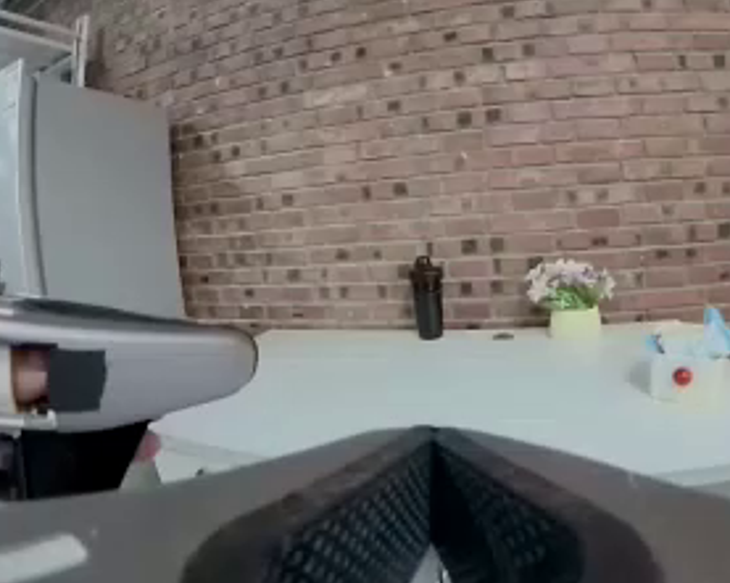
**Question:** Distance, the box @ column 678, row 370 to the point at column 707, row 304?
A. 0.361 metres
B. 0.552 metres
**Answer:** B.

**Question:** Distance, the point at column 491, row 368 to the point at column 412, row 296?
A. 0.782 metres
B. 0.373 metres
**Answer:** B.

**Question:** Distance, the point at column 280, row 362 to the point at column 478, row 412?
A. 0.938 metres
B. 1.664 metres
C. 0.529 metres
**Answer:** C.

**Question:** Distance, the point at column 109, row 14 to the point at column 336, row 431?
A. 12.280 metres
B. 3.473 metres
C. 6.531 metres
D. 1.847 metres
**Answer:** D.

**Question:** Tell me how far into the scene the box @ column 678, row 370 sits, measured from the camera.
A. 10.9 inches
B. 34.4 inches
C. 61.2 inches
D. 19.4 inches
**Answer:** D.

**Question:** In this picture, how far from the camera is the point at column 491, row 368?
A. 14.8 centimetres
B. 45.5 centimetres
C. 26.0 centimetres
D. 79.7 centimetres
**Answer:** D.

